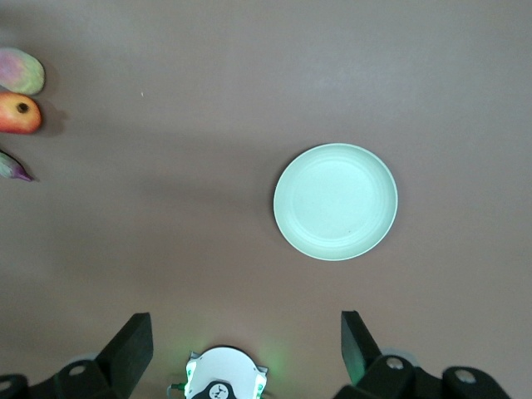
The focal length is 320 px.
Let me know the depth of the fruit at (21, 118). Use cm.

58.4cm

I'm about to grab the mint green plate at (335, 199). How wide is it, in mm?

221mm

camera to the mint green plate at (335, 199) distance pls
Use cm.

59.7cm

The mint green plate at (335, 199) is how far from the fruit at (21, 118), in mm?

596mm

